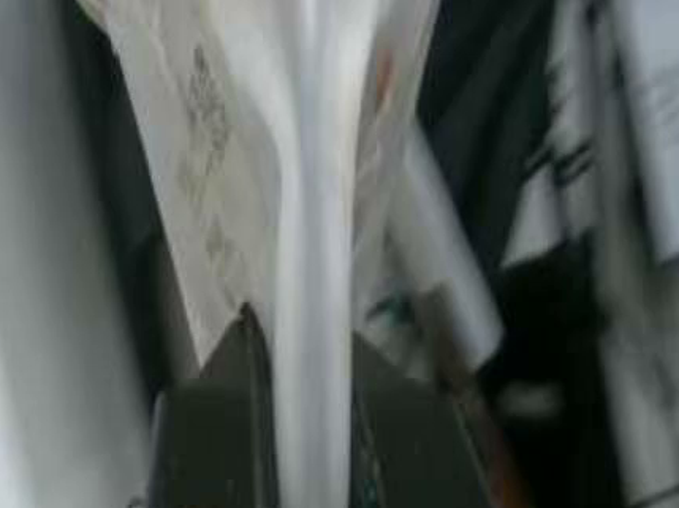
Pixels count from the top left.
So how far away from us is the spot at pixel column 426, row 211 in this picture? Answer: 1.05 m
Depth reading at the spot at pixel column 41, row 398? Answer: 0.70 m
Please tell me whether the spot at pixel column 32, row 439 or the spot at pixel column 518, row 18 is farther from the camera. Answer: the spot at pixel column 518, row 18
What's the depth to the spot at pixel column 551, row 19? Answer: 1.16 m
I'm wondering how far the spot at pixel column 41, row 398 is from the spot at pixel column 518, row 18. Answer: 0.78 m
